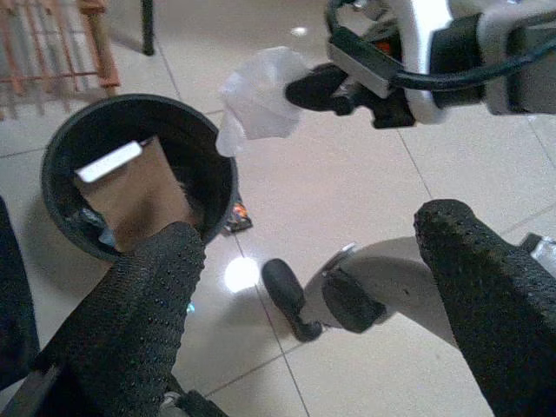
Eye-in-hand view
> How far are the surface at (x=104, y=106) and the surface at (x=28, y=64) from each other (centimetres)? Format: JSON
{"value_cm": 34.4}
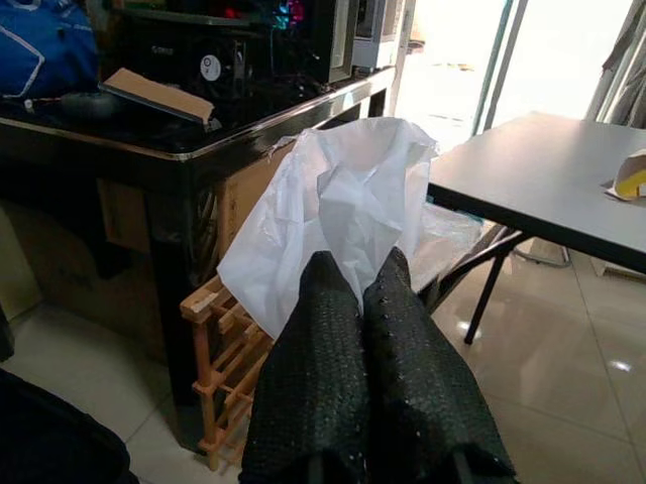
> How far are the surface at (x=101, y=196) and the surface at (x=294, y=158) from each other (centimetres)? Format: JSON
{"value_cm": 74.2}
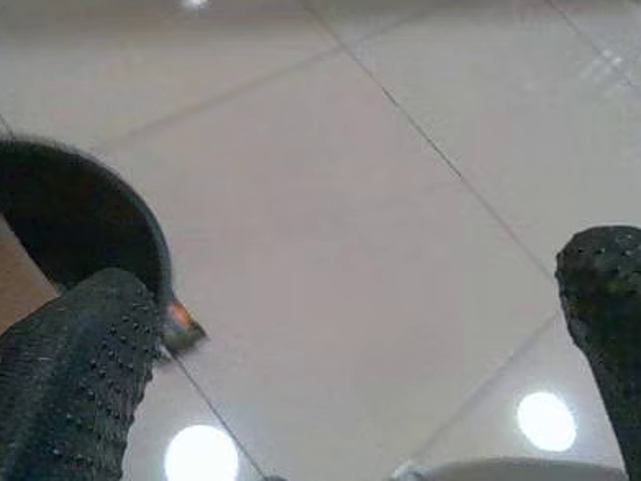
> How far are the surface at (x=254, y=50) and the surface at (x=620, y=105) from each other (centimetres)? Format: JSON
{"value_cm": 69.7}
